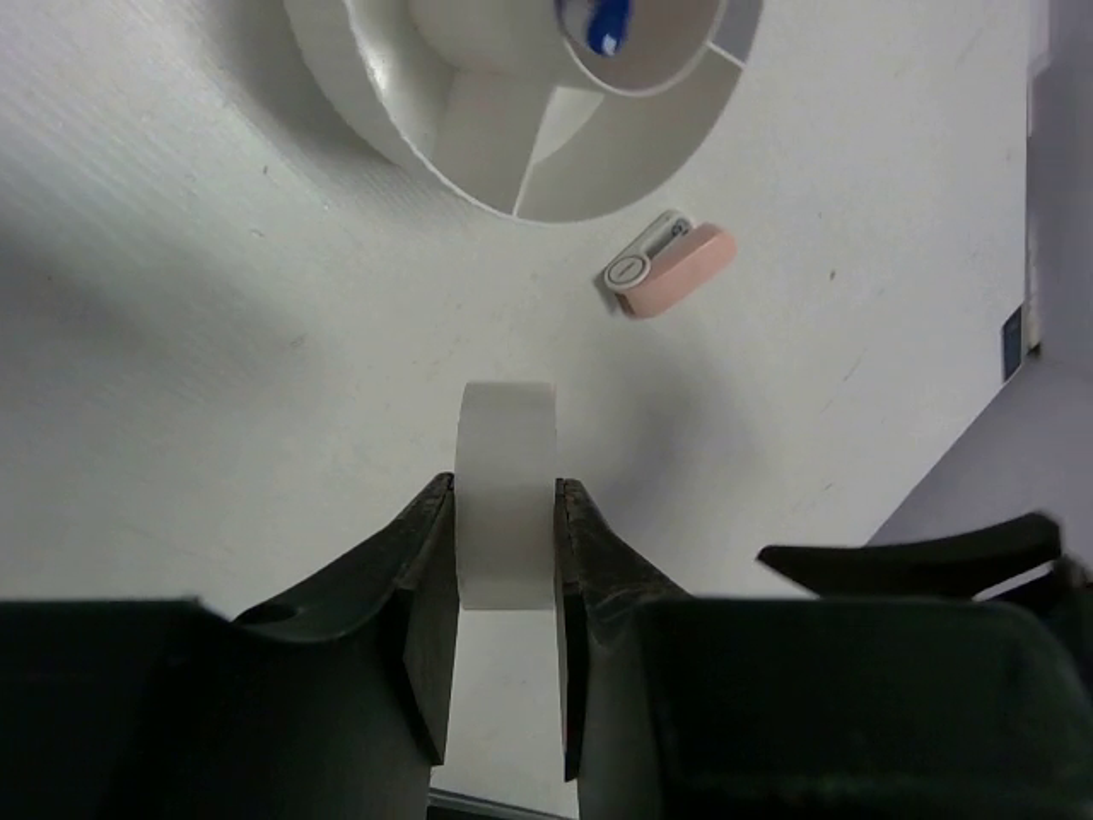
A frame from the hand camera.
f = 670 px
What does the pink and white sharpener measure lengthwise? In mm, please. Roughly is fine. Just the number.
61
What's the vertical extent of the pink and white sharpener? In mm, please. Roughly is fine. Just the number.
39
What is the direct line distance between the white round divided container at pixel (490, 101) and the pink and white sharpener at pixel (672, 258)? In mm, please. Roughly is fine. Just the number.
154
